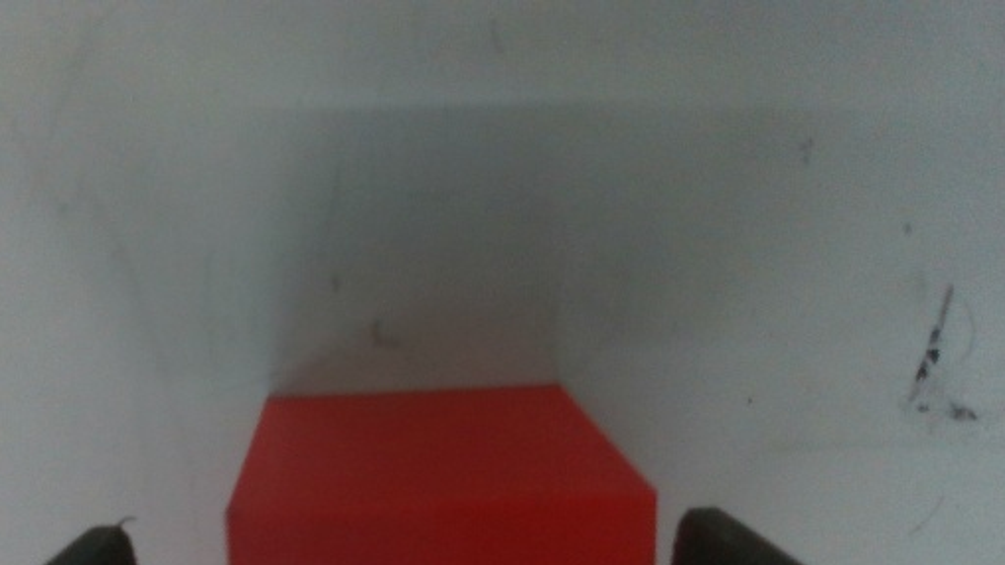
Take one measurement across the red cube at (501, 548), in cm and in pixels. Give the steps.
Real size ≈ 5.2 cm
Opposite edges: (230, 548), (652, 548)
Size in pixels = 652 - 230 = 422 px
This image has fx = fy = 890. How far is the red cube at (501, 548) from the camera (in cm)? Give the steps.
Depth = focal length * real size / size in pixels = 890 * 5.2 / 422 = 11.0 cm
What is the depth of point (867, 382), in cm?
14.9
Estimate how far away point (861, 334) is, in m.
0.147
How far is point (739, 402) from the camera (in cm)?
15.0
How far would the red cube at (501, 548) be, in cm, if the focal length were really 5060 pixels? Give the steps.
Depth = focal length * real size / size in pixels = 5060 * 5.2 / 422 = 62.4 cm
